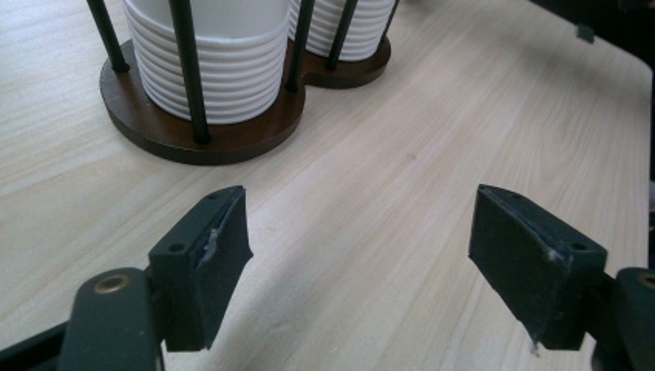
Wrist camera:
From the lens, the spot at (223, 334) is about 12.6 cm away.
The camera is separated from the spot at (51, 288) by 12.1 cm.
The distance from the camera to the spot at (564, 279) is 6.6 cm.
